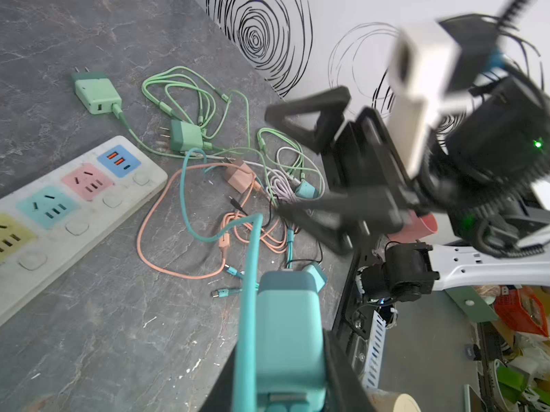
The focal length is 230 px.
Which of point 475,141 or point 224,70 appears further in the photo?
point 224,70

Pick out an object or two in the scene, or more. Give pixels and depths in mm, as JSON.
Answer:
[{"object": "teal plug", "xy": [289, 331], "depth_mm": 82}]

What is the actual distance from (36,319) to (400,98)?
365mm

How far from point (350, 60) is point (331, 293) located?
50.2 cm

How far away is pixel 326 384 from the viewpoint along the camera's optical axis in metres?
0.072

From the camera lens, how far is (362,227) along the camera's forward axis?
161 millimetres

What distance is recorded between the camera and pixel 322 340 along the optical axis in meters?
0.083

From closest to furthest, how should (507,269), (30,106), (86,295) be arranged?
(86,295)
(30,106)
(507,269)

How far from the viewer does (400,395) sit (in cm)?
33.1

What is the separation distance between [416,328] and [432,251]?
0.884 ft

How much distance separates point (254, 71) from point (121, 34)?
11.14 inches

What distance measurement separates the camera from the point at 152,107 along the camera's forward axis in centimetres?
39.5

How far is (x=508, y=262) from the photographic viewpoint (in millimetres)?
326

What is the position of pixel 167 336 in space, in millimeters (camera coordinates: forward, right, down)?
(279, -126, 145)

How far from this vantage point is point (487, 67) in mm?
124

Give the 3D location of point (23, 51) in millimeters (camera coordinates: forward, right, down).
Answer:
(326, -329, -191)

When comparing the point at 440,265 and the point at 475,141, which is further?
the point at 440,265

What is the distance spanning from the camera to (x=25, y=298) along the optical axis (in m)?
0.217
